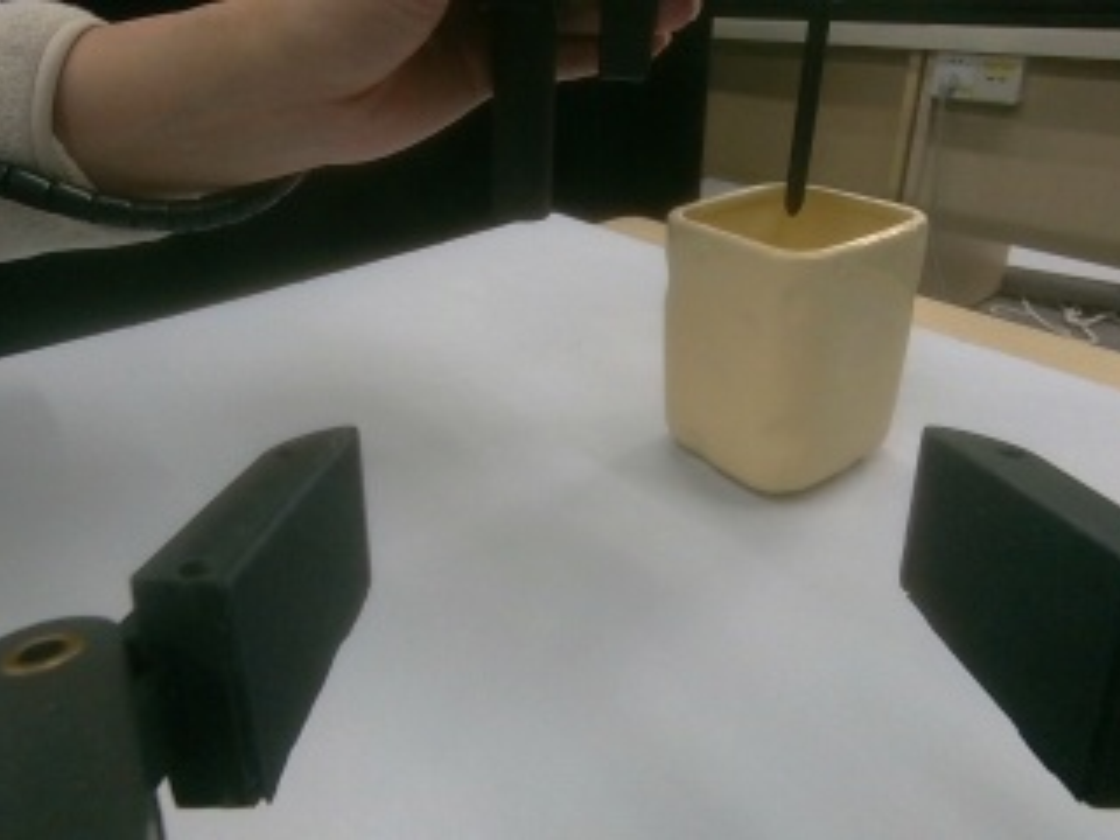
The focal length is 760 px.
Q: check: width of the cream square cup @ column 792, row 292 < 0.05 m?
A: No.
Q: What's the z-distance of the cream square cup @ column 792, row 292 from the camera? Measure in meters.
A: 0.273
